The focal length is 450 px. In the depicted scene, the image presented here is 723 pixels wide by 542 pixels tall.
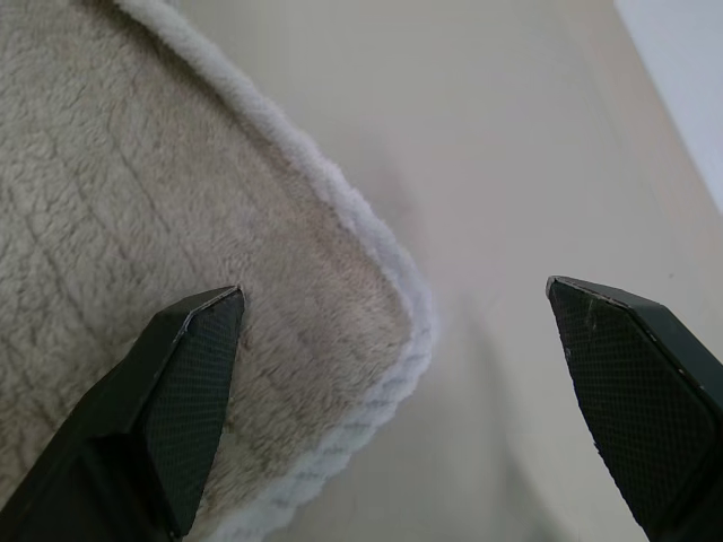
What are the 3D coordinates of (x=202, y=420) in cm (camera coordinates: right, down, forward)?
(-2.6, 2.5, 7.4)

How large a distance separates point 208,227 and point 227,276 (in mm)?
12

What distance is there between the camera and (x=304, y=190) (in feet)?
0.376

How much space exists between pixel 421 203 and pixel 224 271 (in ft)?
0.236

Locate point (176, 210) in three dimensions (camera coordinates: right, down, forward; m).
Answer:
(-0.039, -0.013, 0.096)

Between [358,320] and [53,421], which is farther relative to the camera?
[358,320]

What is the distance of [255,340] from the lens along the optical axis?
0.314 feet

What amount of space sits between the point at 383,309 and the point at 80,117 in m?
0.081

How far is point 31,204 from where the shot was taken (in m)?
0.081

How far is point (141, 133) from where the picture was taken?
9.7 cm

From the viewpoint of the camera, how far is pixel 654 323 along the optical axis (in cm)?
7.0

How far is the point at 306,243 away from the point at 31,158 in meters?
0.058

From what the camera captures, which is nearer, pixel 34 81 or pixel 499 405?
pixel 34 81

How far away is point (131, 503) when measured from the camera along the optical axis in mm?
60

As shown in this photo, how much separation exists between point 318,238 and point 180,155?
3.7 cm

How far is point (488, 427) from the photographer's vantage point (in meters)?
0.131

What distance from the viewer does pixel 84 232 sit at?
0.085m

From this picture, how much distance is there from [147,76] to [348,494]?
0.104m

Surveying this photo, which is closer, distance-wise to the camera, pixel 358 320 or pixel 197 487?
pixel 197 487

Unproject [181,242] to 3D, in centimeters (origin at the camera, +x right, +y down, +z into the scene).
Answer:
(-3.8, -0.6, 9.5)

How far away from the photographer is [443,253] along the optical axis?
14.3 cm
